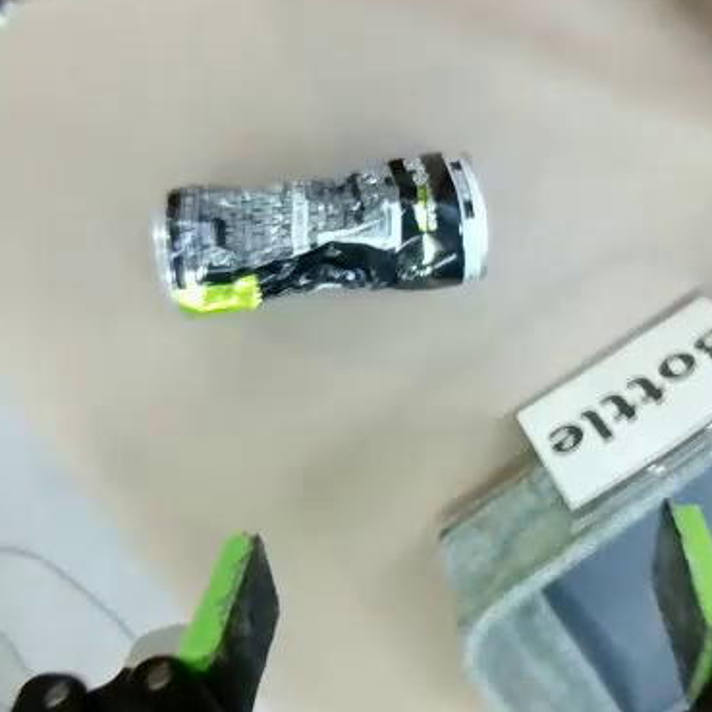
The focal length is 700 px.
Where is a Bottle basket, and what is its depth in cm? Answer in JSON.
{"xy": [516, 547], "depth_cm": 27.5}
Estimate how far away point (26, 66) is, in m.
0.312
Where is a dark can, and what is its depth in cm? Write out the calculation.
Position in the image: (323, 230)
Endpoints: (155, 255), (484, 214)
Apparent span = sqrt((484 - 155)^2 + (255 - 214)^2) = 332 px
Physical span: about 13.1 cm
Depth = focal length * physical span / apparent span = 700 * 13.1 / 332 = 27.6 cm
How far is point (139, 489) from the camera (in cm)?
35.0
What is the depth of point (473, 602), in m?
0.267
